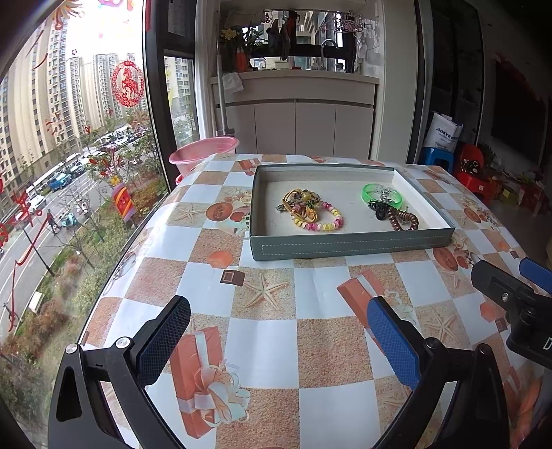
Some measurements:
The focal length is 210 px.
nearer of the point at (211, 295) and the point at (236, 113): The point at (211, 295).
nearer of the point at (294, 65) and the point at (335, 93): The point at (335, 93).
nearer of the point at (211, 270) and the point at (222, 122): The point at (211, 270).
